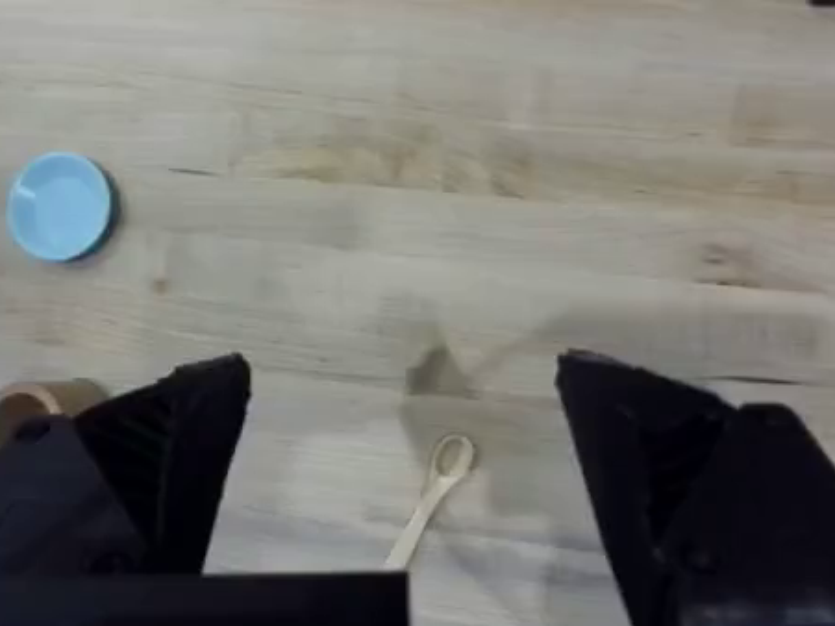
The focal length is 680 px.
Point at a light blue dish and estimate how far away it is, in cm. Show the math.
Position in the image: (60, 195)
Endpoints: (60, 152), (60, 260)
Size in the image = 260 - 152 = 108 px
Real size ≈ 7.8 cm
Depth = focal length · real size / size in the image = 680 · 7.8 / 108 = 49.1 cm
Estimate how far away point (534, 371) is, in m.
0.447
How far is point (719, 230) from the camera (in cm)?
43.7
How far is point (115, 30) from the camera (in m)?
0.500
